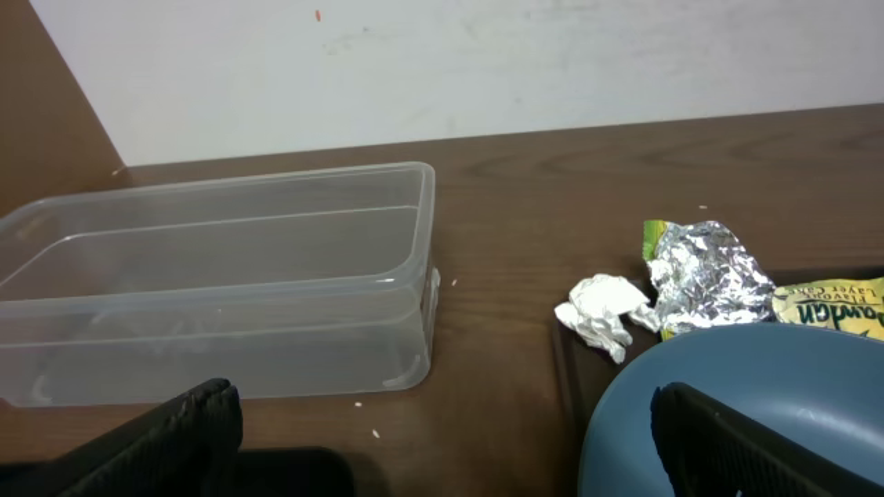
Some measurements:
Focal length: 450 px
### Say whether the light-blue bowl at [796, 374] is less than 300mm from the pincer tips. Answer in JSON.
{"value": true}

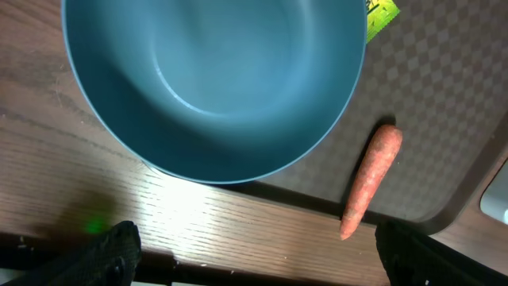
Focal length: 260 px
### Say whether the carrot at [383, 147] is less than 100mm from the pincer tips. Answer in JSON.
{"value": false}

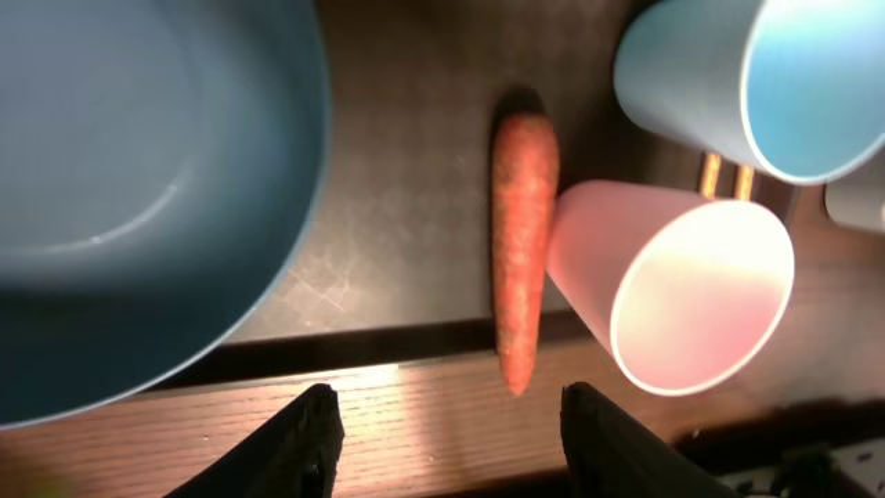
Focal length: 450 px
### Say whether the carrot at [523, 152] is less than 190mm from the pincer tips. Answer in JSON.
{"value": true}

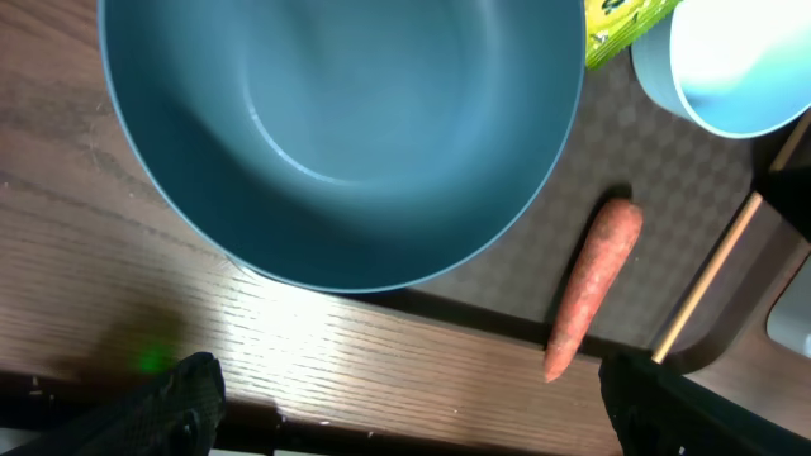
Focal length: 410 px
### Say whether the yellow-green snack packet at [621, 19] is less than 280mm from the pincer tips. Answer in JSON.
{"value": true}

